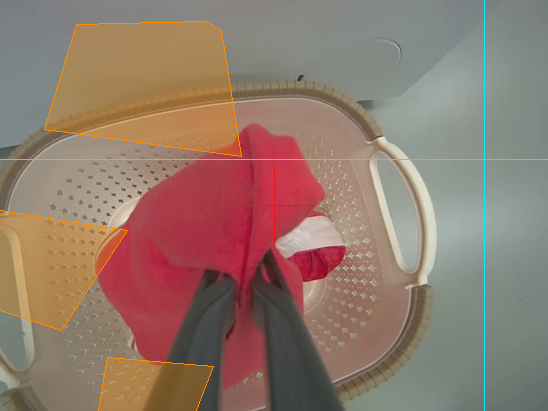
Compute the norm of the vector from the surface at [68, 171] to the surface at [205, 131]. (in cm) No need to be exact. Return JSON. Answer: {"estimate_cm": 12}
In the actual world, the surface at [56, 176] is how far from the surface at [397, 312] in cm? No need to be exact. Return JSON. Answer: {"estimate_cm": 29}
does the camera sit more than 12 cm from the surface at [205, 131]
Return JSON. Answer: {"estimate": true}
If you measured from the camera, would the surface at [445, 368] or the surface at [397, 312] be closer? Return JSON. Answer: {"estimate": "surface at [397, 312]"}
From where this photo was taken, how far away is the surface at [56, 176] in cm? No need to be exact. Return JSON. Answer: {"estimate_cm": 20}
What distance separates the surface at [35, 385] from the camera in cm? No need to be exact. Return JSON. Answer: {"estimate_cm": 16}
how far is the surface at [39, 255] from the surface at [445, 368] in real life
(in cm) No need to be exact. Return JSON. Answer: {"estimate_cm": 52}
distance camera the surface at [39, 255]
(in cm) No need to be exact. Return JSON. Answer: {"estimate_cm": 19}
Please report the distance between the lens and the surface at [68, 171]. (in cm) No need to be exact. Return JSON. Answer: {"estimate_cm": 21}
